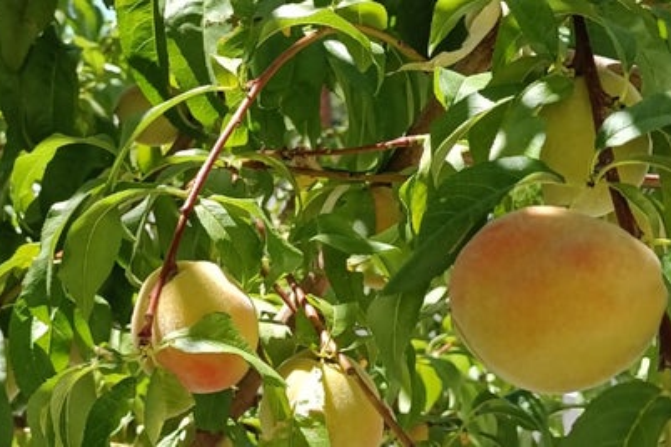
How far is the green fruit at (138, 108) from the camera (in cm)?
91.5
